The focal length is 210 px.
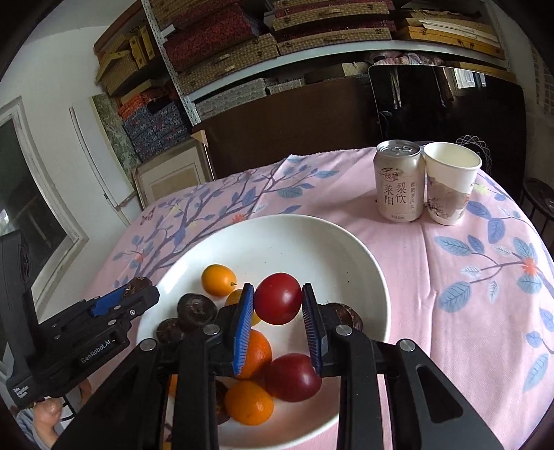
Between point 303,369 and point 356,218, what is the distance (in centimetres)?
20.5

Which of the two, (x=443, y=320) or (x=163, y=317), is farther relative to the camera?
(x=163, y=317)

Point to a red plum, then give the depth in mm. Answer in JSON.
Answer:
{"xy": [294, 377], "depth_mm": 114}

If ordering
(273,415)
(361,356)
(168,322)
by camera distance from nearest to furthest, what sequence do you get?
(361,356) < (273,415) < (168,322)

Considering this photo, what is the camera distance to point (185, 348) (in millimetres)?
65

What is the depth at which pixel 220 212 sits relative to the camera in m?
0.39

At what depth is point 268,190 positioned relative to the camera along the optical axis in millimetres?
382

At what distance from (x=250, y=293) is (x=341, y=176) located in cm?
30.1

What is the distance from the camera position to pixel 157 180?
116.2 cm

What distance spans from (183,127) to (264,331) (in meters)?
1.29

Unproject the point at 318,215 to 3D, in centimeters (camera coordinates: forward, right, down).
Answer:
(29.5, 5.6, -2.9)

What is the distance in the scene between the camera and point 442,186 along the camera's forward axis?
17.4cm

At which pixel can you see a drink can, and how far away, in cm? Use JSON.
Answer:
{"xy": [400, 182], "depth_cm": 20.0}

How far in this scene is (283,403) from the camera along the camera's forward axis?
12.8 centimetres

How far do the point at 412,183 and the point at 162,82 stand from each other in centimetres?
174.5

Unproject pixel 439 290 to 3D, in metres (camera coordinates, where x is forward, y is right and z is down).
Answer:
(0.153, 0.149, 0.051)

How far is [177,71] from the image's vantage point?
30.02 inches

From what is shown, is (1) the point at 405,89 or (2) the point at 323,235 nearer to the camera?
(2) the point at 323,235

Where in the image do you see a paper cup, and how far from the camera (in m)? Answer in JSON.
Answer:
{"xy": [450, 182], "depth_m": 0.163}

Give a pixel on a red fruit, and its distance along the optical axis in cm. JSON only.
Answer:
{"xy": [278, 298], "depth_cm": 11.5}

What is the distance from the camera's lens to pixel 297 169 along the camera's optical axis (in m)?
0.42
